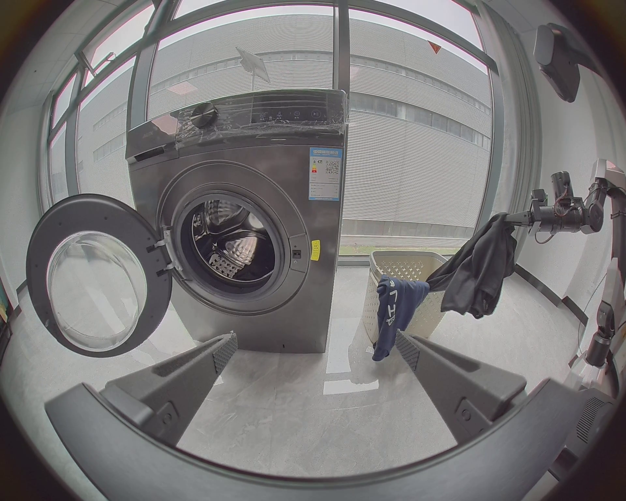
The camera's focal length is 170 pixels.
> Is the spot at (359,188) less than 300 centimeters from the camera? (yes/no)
yes
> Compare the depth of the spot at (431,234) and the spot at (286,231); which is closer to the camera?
the spot at (286,231)
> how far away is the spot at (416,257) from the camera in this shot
73.2 centimeters
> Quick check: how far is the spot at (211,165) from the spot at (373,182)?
105.1 centimeters
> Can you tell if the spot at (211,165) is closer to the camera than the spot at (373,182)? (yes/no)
yes
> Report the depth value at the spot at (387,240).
129.4 centimeters
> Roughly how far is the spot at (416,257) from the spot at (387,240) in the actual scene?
58.4 centimeters
